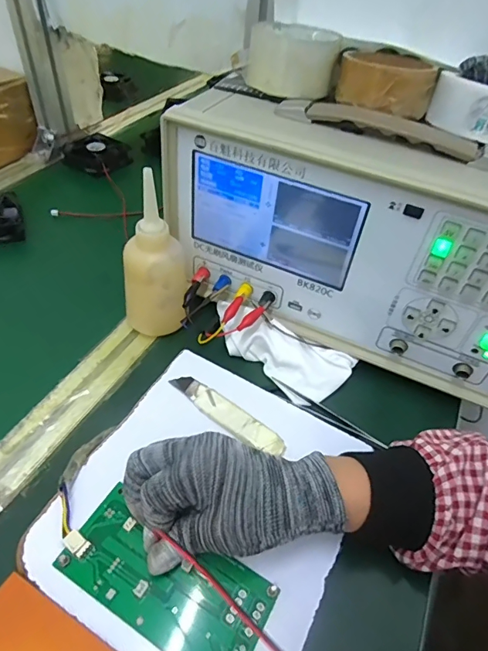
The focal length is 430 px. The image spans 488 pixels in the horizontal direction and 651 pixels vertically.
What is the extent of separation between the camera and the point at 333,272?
388mm

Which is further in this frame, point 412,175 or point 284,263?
point 284,263

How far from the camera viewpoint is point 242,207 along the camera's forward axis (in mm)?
389

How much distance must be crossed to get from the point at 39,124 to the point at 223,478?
2.108 feet

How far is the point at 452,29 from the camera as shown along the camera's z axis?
49.7 centimetres

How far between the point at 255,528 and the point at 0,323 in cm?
40.2

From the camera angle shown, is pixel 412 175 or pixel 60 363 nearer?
pixel 412 175

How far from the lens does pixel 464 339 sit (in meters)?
0.373

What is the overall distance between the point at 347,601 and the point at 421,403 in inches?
7.32

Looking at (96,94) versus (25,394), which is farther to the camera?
(96,94)

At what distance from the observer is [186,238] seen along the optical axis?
43.6cm

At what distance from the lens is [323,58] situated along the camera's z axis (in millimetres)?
373

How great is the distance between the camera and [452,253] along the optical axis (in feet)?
1.078

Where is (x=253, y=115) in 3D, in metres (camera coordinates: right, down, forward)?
(0.008, -0.177, 0.364)

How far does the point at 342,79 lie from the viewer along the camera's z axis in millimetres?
372

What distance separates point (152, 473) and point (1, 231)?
405 mm

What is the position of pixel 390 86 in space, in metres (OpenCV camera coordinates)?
(0.119, -0.194, 0.350)

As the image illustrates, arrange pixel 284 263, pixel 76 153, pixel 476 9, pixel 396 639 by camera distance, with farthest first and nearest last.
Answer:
pixel 76 153, pixel 476 9, pixel 284 263, pixel 396 639

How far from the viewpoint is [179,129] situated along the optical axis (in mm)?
363

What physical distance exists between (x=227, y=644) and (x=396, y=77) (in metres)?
0.422

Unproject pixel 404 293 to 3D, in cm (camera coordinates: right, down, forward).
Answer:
(13.9, -2.8, 37.1)

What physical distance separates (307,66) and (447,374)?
0.986ft

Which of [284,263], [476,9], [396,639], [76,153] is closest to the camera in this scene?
[396,639]
